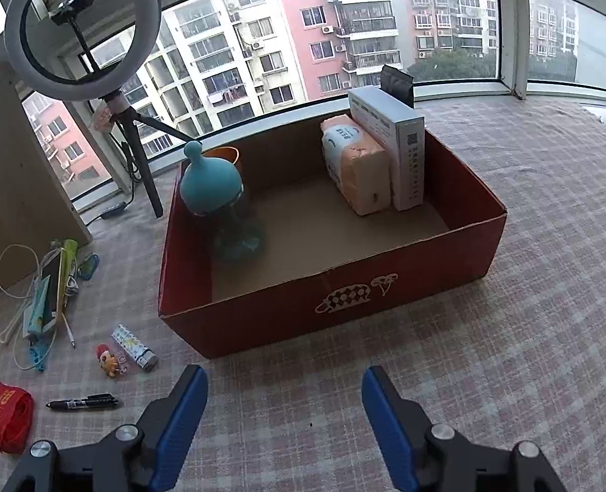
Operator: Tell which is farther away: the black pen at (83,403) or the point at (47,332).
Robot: point at (47,332)
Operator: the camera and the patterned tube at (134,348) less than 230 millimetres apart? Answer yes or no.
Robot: No
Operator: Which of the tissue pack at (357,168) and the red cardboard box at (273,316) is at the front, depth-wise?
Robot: red cardboard box
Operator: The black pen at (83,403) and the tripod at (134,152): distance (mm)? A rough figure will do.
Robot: 373
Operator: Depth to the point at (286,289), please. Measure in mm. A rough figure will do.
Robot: 227
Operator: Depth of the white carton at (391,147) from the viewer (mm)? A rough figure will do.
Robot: 319
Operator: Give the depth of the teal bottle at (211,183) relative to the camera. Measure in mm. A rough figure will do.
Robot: 294
